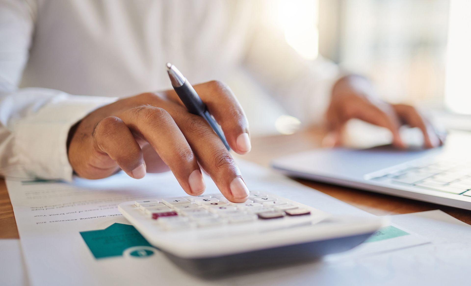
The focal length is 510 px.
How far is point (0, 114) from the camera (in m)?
0.503
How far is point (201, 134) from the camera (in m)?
0.393
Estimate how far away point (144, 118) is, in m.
0.387
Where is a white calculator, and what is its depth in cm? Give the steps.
Position in the image: (242, 231)
Opposite edges: (120, 210), (382, 225)
Apparent span = sqrt((382 - 120)^2 + (225 - 210)^2) = 262 px
Actual span: about 15.1 cm
Depth = focal length * actual span / apparent span = 510 * 15.1 / 262 = 29.4 cm
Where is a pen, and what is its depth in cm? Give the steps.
Position in the image: (192, 100)
Opposite edges: (166, 63), (229, 150)
Apparent span = sqrt((229 - 166)^2 + (150 - 63)^2) = 107 px
Actual span: about 8.7 cm
Depth = focal length * actual span / apparent span = 510 * 8.7 / 107 = 41.5 cm
